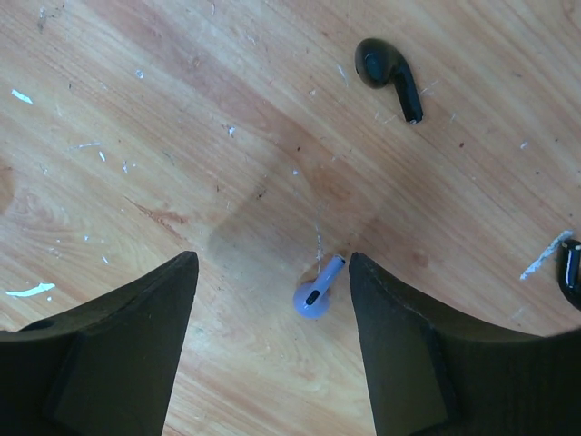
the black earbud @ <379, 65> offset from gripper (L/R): Right: 3.4 cm
